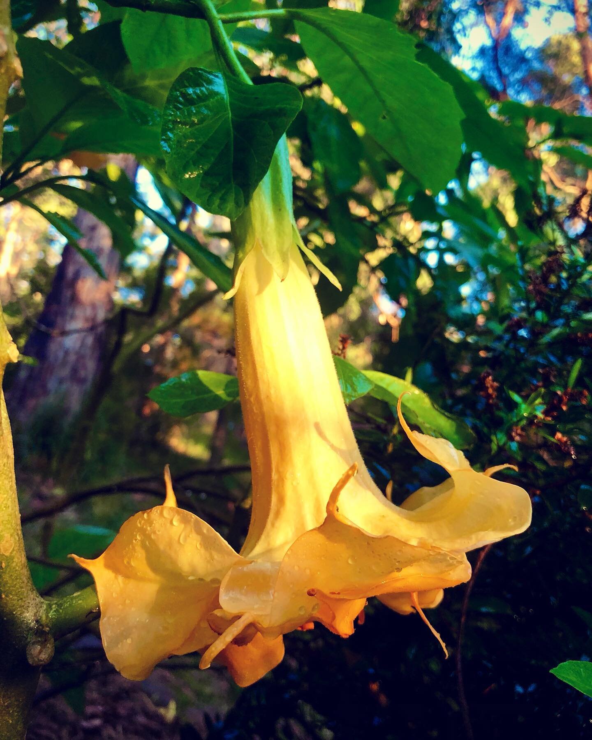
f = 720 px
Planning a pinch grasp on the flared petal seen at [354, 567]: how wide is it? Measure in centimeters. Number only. 5.4
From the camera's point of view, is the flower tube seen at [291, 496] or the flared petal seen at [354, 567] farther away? flower tube
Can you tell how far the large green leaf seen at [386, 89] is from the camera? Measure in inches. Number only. 17.1
